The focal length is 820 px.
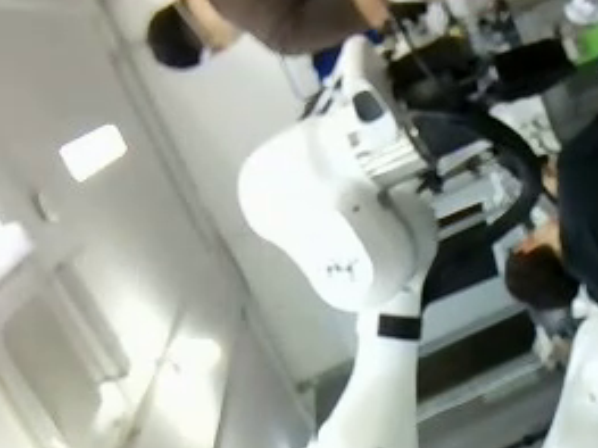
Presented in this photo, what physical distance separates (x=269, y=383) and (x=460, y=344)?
1364mm

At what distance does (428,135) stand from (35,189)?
131.04 inches

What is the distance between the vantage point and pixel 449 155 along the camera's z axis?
29.01 inches

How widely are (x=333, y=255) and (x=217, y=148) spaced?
5.54 m

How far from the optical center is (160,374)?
4.03m

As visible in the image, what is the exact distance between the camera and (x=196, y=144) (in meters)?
6.23

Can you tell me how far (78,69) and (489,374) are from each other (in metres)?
3.45

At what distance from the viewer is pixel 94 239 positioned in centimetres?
411.2

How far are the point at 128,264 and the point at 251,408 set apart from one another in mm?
1282

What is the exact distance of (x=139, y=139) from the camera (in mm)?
5646

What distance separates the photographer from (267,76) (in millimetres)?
6100

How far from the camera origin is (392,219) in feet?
2.39

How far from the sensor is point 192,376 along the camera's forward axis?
14.420 feet

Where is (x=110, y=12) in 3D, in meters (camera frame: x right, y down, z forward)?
(-1.474, -1.613, 6.150)

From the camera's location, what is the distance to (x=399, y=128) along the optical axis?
0.66m

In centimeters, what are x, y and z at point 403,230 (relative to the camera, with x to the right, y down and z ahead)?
(9.2, 0.6, 73.4)

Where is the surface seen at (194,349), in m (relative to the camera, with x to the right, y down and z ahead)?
(-0.600, 0.688, 4.640)

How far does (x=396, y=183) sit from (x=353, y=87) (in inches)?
3.74
